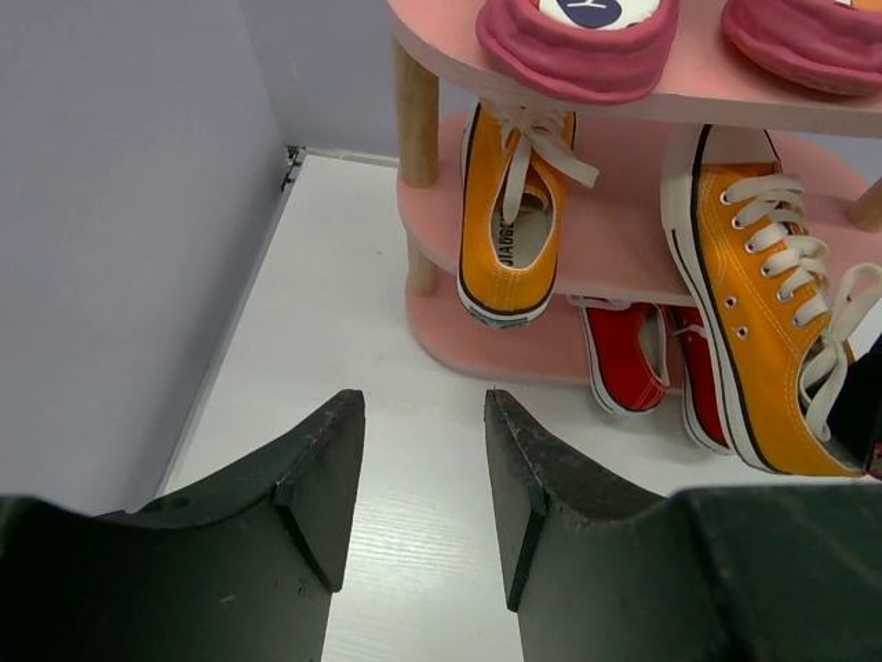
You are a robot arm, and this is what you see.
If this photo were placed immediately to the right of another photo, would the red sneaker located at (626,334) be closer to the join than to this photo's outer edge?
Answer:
No
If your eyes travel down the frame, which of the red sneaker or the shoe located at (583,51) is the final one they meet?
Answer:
The red sneaker
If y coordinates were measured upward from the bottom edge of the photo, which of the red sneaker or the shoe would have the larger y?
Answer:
The shoe
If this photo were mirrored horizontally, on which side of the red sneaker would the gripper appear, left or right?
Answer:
Right
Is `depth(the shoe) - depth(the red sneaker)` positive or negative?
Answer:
Negative
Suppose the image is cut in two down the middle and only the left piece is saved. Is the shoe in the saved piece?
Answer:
No
